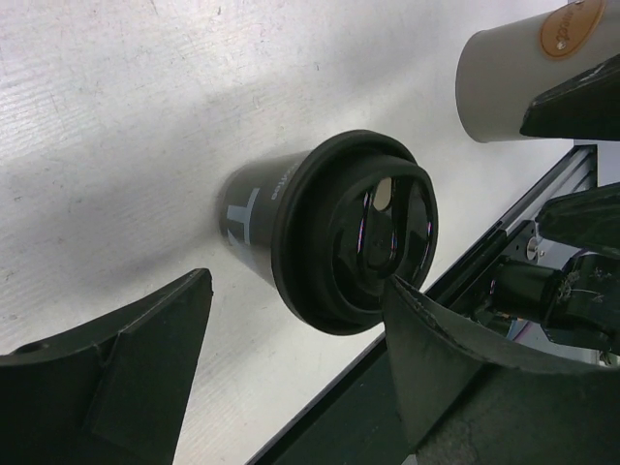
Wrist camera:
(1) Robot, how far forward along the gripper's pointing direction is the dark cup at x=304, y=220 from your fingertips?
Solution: Around 0.016 metres forward.
